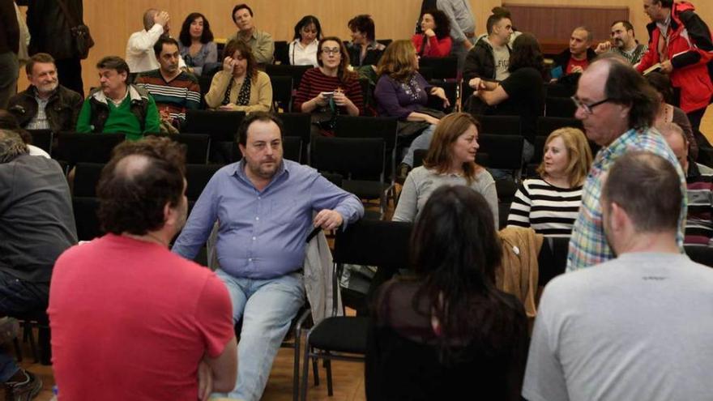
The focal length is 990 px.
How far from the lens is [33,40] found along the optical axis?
9.48 m

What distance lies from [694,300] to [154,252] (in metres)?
1.22

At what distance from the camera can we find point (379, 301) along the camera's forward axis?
7.85 feet

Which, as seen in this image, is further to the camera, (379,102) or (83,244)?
(379,102)

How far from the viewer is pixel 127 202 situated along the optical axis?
2.33m

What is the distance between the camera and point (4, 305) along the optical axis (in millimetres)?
4289

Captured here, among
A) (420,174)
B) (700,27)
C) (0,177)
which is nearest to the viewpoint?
(0,177)

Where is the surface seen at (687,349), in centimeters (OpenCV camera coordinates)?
(69, 31, 207)

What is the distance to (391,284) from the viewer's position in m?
2.41

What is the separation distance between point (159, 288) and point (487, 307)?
0.77 meters

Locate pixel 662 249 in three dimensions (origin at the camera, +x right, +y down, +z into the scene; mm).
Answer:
(655, 104, 2117)

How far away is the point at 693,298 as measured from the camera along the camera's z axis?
209 cm

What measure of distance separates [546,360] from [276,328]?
2093mm

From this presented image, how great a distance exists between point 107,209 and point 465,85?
6.97 m

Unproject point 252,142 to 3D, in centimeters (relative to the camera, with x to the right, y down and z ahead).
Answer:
(-47, -26, 447)

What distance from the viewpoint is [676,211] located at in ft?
7.05

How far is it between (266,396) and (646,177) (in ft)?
9.12

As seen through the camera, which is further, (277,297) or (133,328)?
(277,297)

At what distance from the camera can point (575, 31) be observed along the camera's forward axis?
32.4 feet

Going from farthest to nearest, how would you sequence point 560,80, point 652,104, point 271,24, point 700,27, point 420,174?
point 271,24 > point 560,80 > point 700,27 > point 420,174 > point 652,104

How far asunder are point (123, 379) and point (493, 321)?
2.88 ft

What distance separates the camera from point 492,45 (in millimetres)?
9117

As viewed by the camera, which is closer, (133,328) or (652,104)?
(133,328)
